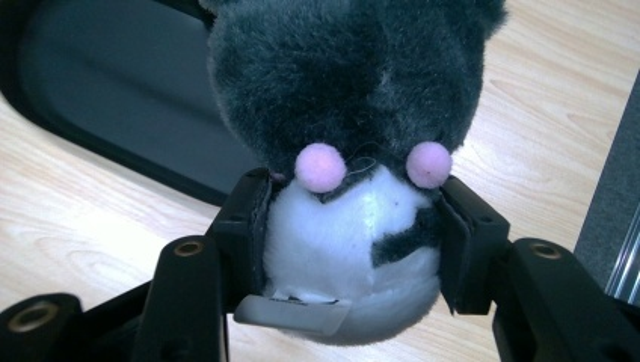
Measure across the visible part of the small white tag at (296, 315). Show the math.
Actual size ~ 2.5 cm
Endpoints: (234, 312), (343, 318)
Size in pixels = sqrt((343 - 234)**2 + (318 - 312)**2) = 109 px
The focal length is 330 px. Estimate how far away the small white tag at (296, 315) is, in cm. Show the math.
Distance from the camera = focal length * actual size / size in pixels = 330 * 2.5 / 109 = 7.6 cm
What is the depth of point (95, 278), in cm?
27.8
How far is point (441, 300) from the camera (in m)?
0.28
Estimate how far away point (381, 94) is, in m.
0.07
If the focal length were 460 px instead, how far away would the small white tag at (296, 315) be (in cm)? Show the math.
Distance from the camera = focal length * actual size / size in pixels = 460 * 2.5 / 109 = 10.6 cm
